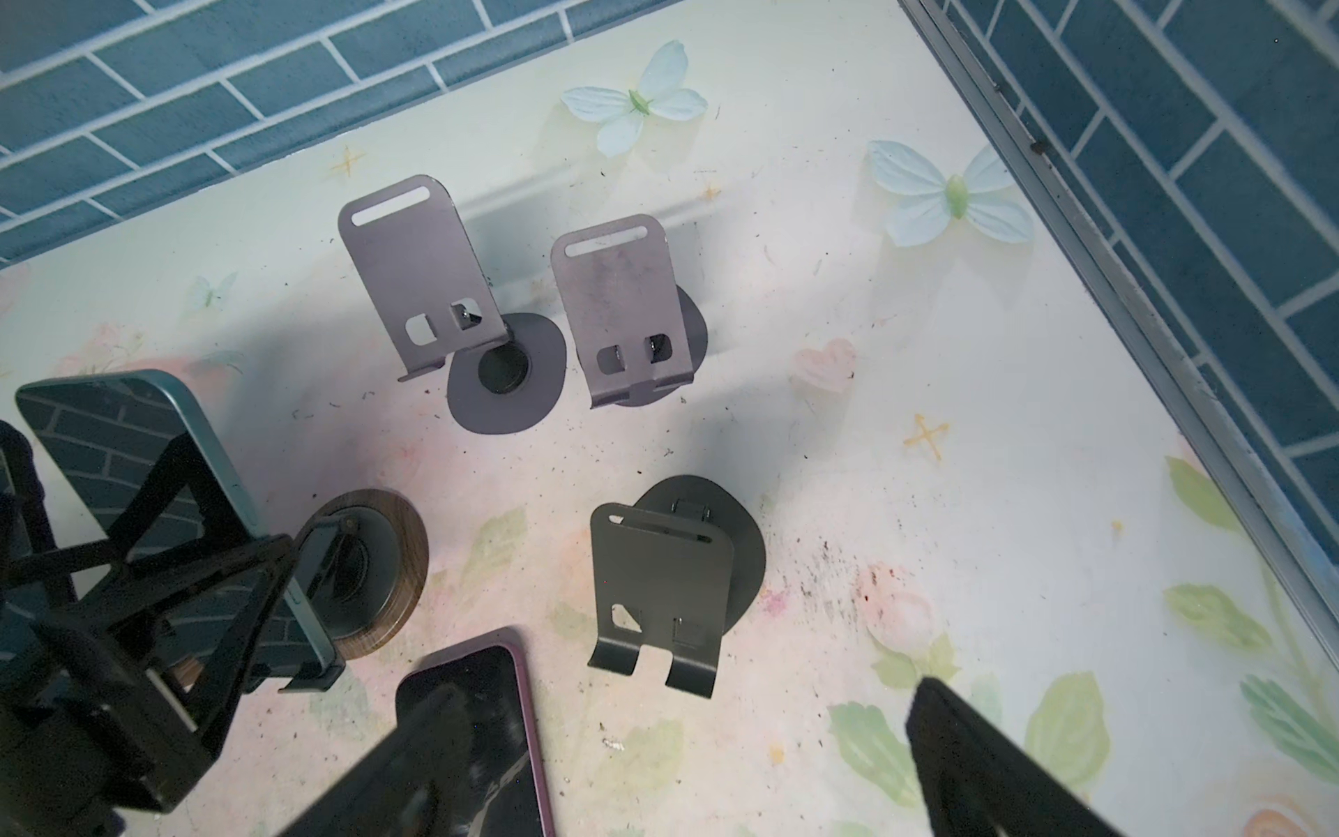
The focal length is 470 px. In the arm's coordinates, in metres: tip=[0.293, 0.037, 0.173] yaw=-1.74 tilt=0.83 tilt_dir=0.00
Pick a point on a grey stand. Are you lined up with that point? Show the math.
Grey stand: pixel (676, 550)
Going straight down, the gripper lands at: (731, 652)
Gap right in the image: about -0.014 m
Gap up in the image: about 0.039 m
Image right, in the arm's axes = (cos(yaw), sin(yaw)) = (cos(-1.74), sin(-1.74)) = (-0.168, -0.986)
Image up, in the arm's axes = (-sin(yaw), cos(yaw)) = (0.986, -0.168)
Move = gap right * image right + gap up * image up = -0.014 * (-0.168, -0.986) + 0.039 * (0.986, -0.168) = (0.041, 0.007) m
Goal = tip + move = (0.293, 0.037) + (0.041, 0.007) = (0.334, 0.044) m
Length of the move = sqrt(0.041^2 + 0.007^2) = 0.042 m
Lined up (within 0.02 m)? 0.042 >= 0.02, so no
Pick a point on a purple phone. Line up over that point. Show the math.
Purple phone: pixel (504, 792)
Going straight down, the gripper lands at: (731, 652)
Gap right in the image: about -0.114 m
Gap up in the image: about -0.061 m
Image right, in the arm's axes = (cos(yaw), sin(yaw)) = (cos(-1.74), sin(-1.74)) = (-0.168, -0.986)
Image up, in the arm's axes = (-sin(yaw), cos(yaw)) = (0.986, -0.168)
Move = gap right * image right + gap up * image up = -0.114 * (-0.168, -0.986) + (-0.061) * (0.986, -0.168) = (-0.041, 0.123) m
Goal = tip + move = (0.293, 0.037) + (-0.041, 0.123) = (0.252, 0.160) m
Length of the move = sqrt((-0.041)^2 + 0.123^2) = 0.130 m
Lined up already (within 0.02 m)? 0.130 >= 0.02, so no
